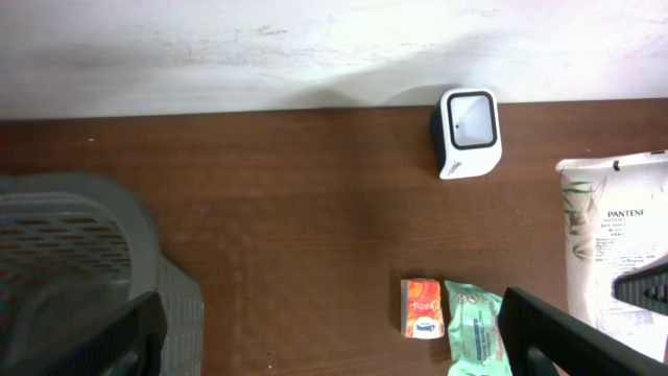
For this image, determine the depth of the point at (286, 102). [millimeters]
577
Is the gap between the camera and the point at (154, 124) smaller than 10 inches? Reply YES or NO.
NO
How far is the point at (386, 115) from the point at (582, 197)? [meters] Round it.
0.39
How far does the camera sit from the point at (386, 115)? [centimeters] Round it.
60
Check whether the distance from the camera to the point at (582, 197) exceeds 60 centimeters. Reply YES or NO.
NO
